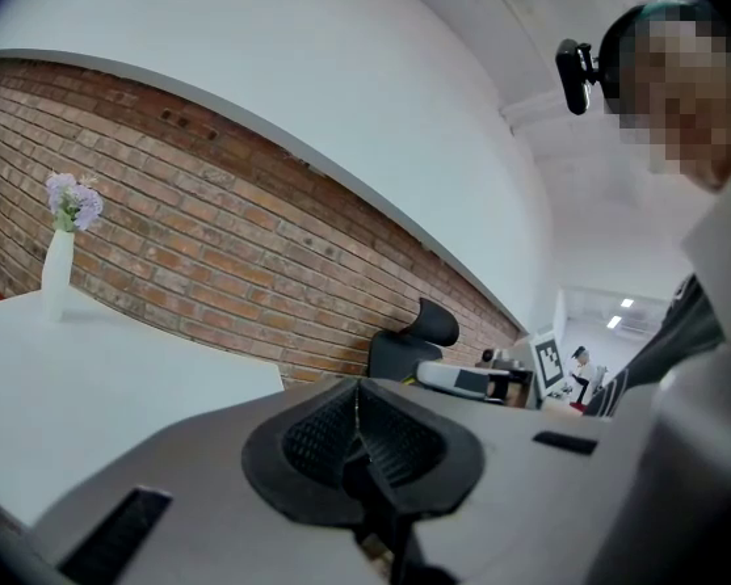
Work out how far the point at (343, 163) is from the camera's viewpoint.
52.6 centimeters
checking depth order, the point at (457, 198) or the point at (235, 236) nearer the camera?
The point at (235, 236)
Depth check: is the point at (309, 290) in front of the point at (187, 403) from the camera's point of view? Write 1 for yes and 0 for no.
0
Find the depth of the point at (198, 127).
38.4 centimeters
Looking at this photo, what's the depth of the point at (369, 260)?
80.1 centimeters
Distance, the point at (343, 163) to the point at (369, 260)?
38.6 centimeters
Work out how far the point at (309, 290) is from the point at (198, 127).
67.5 centimeters
